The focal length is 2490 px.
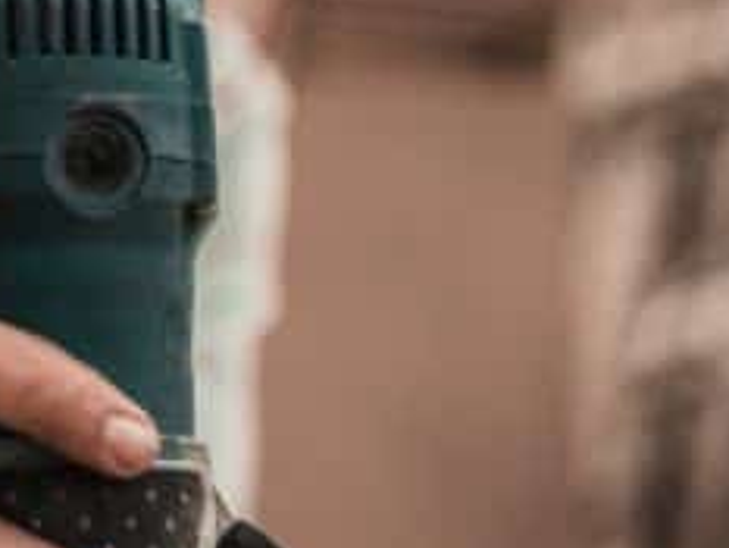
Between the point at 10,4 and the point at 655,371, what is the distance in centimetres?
172

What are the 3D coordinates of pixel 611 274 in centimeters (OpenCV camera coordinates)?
(20, 0, 209)

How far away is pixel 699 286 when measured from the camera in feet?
7.57

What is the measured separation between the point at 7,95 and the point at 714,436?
1.77 meters

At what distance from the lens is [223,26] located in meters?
1.07

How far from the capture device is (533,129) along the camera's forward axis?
1.60m

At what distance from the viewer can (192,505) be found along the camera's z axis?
55 centimetres

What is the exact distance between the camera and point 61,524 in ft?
1.75

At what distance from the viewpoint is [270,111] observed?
1227mm

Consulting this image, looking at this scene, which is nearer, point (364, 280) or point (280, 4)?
point (280, 4)

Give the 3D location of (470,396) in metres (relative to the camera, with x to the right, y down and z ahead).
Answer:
(0.07, 0.09, 1.75)

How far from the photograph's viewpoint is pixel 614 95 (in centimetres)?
198

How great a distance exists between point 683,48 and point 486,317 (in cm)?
58

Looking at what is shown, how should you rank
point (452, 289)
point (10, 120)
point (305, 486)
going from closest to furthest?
point (10, 120) < point (305, 486) < point (452, 289)

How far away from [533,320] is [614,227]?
1.19 feet

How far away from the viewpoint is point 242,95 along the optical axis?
3.82ft

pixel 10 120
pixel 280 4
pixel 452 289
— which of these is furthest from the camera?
pixel 452 289

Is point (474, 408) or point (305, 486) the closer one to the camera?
point (305, 486)

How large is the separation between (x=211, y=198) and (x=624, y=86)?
141cm

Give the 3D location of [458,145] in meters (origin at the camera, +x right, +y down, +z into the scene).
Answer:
(0.06, -0.08, 1.56)

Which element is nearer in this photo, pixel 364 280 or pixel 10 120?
pixel 10 120

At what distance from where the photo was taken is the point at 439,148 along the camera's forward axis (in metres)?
1.53

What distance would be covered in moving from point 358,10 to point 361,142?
119 mm
